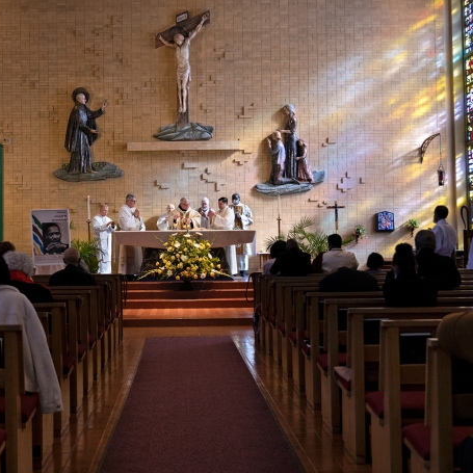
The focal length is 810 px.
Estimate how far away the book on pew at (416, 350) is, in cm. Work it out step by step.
Opposite edges: (415, 333), (415, 364)
Physical size ≈ 13.0 cm
Size in the image = 364 - 333 = 31 px
Distance = focal length · physical size / size in the image = 810 · 13.0 / 31 = 339.7 cm
